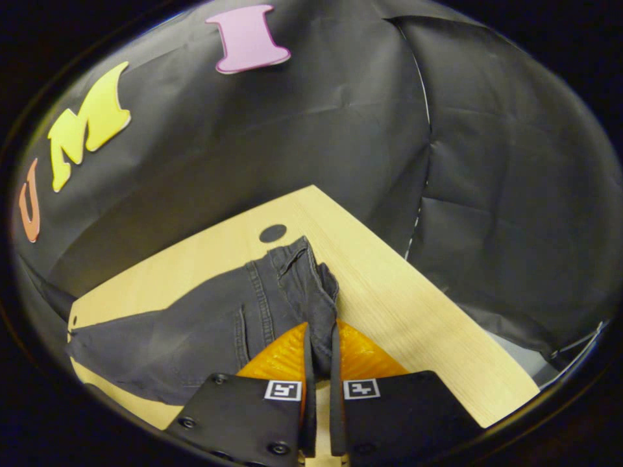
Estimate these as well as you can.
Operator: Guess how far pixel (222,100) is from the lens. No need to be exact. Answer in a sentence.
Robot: The estimated depth of pixel (222,100) from the camera is 13 in.
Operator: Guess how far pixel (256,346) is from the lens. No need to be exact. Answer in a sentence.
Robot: The estimated depth of pixel (256,346) from the camera is 6 in.
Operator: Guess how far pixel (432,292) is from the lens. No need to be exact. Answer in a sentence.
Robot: The estimated depth of pixel (432,292) from the camera is 7 in.
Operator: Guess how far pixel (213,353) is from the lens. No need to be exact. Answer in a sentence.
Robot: The estimated depth of pixel (213,353) from the camera is 6 in.
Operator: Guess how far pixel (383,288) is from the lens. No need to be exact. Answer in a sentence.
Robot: The estimated depth of pixel (383,288) from the camera is 8 in.
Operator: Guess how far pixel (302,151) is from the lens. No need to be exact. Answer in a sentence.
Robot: The estimated depth of pixel (302,151) from the camera is 18 in.
